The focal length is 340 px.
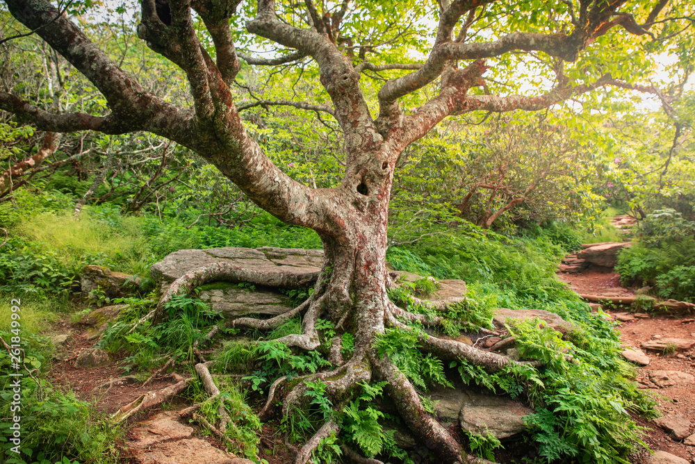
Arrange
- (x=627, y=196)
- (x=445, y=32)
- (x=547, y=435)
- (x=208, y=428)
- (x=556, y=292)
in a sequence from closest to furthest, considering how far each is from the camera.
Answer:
1. (x=208, y=428)
2. (x=547, y=435)
3. (x=445, y=32)
4. (x=556, y=292)
5. (x=627, y=196)

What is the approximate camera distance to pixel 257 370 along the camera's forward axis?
13.1 feet

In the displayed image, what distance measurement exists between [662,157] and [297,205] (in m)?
16.7

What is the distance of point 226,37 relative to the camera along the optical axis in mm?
2873

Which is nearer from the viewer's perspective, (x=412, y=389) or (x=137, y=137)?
(x=412, y=389)

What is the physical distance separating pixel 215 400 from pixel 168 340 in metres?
1.35

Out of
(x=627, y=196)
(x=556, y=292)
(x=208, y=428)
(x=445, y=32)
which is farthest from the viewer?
(x=627, y=196)

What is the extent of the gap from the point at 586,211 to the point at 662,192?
3648 millimetres

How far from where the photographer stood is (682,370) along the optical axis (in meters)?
5.70

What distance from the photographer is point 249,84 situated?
498 inches

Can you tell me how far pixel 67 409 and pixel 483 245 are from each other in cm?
907

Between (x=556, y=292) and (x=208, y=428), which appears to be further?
(x=556, y=292)

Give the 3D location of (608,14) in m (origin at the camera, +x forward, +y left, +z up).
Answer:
(4.68, -3.60, 3.00)

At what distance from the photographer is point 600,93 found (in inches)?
227

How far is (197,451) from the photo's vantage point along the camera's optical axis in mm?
2711

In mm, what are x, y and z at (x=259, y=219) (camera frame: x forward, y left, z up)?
(9750, 2524, 369)

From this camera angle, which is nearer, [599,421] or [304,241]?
[599,421]

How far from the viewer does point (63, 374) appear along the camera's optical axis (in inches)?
145

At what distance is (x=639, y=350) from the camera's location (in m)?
6.41

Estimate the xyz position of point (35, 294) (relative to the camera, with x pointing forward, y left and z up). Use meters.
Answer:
(4.85, 4.45, -0.89)

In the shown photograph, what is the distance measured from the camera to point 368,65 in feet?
18.1

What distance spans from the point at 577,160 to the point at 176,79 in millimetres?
12487

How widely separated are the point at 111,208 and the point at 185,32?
8.45m
